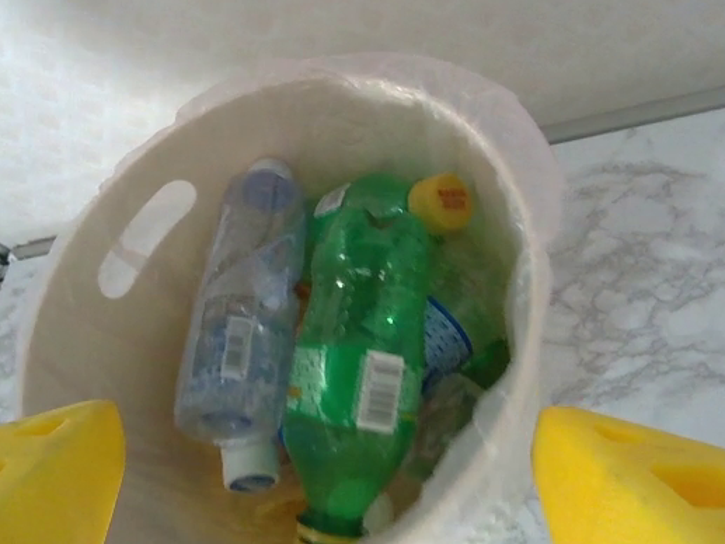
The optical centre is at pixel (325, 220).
1. Output the position of the green bottle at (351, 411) relative to the camera: x, y, z in cm, axes x right, y down, z forward.
[1.1, 7.8, 22.6]
